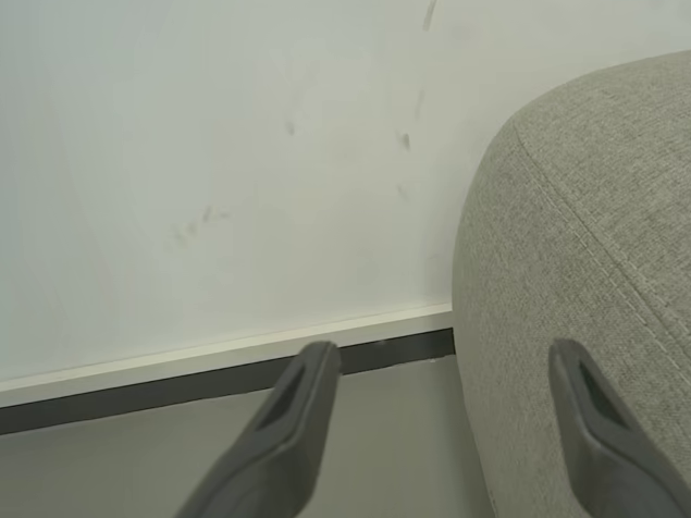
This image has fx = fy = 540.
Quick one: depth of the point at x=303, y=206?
About 0.500 meters.
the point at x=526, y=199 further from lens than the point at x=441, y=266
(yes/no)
No.
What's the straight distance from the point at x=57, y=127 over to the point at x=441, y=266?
Just about 0.326 meters.
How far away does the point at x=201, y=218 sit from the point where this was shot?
Close to 0.508 meters.
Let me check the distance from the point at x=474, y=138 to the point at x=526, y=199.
It comes to 0.232 meters.
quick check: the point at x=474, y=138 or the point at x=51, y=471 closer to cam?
The point at x=474, y=138 sits closer.
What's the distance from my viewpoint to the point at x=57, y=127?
Close to 0.472 meters.
